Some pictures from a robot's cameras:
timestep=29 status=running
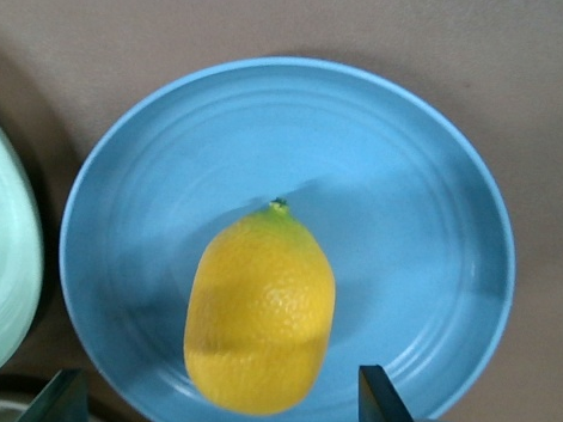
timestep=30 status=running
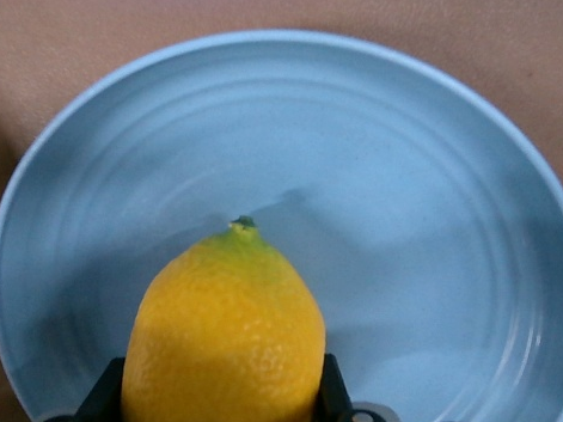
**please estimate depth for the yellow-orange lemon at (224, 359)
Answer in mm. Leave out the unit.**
116

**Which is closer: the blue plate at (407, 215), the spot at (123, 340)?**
blue plate at (407, 215)

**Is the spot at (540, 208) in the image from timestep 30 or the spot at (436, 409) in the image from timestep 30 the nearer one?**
spot at (540, 208) in the image from timestep 30

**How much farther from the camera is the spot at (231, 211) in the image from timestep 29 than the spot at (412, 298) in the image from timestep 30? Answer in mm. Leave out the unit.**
49

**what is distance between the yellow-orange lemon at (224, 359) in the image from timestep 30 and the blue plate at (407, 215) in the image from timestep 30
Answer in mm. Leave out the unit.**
72

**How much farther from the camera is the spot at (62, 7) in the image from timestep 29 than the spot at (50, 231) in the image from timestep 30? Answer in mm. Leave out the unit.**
38

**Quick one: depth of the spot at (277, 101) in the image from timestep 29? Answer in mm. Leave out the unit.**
186

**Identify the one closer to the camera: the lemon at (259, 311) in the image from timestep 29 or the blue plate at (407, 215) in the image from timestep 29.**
lemon

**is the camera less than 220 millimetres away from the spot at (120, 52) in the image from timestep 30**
Yes.

